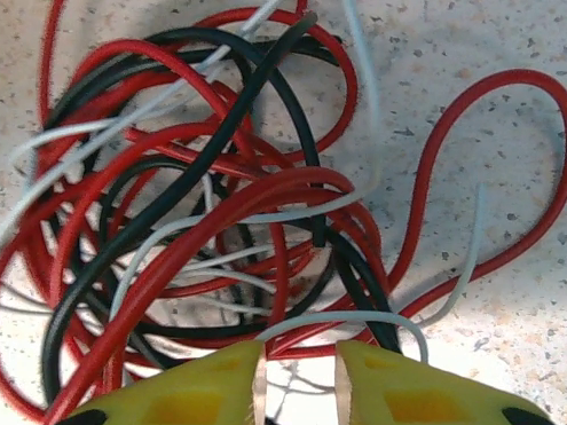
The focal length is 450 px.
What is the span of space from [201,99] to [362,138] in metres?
0.053

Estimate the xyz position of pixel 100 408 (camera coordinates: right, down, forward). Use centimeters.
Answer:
(-2.6, 2.8, 6.6)

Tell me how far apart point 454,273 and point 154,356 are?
9.3cm

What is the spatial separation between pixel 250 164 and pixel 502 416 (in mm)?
75

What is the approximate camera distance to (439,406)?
71mm

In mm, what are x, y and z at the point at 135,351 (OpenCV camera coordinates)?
(-46, 43, 142)

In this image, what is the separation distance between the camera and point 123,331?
9.1 cm

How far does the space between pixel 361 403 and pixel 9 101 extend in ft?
0.539

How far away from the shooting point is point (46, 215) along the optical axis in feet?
0.454

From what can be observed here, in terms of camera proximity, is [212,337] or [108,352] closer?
[108,352]

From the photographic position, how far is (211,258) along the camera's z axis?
138 mm

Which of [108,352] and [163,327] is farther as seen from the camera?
[163,327]

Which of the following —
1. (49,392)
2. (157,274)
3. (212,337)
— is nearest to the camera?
(157,274)

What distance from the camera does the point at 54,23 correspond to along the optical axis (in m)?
0.149

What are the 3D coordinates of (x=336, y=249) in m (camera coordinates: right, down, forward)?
(0.014, 0.010, 0.122)

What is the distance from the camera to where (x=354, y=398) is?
69 mm

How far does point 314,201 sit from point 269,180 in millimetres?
17

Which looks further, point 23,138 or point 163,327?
point 23,138

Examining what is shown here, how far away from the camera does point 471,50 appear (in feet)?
0.397

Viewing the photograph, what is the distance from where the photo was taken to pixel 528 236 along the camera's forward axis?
122 millimetres

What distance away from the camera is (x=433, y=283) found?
13.2 centimetres

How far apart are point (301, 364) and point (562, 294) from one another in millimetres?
80

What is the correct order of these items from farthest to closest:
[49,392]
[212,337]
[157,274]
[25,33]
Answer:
[25,33], [212,337], [49,392], [157,274]
